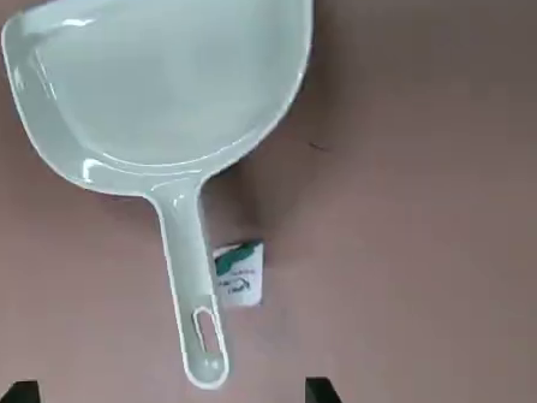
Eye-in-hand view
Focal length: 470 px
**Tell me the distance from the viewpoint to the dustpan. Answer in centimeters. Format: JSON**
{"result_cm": 35.6}

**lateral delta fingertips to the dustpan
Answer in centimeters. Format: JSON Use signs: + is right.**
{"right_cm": -3.2}

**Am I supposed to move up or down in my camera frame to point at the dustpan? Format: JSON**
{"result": "up"}

